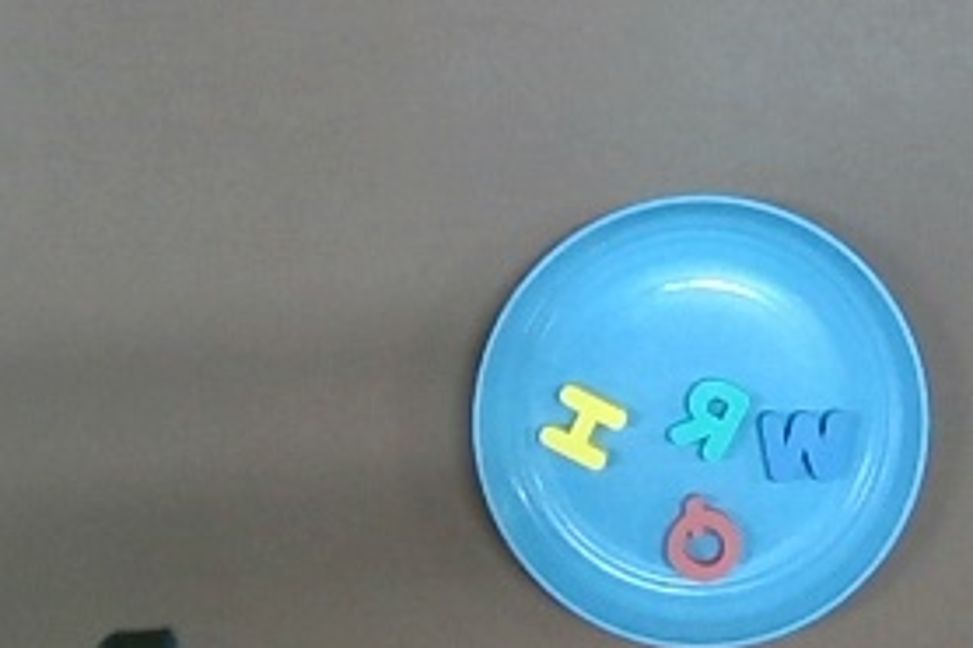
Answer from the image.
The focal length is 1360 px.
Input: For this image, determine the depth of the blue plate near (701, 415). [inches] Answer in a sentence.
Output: The camera is separated from the blue plate near (701, 415) by 23.7 inches.
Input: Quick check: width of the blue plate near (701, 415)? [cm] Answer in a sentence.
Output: The blue plate near (701, 415) has a width of 19.7 centimeters.
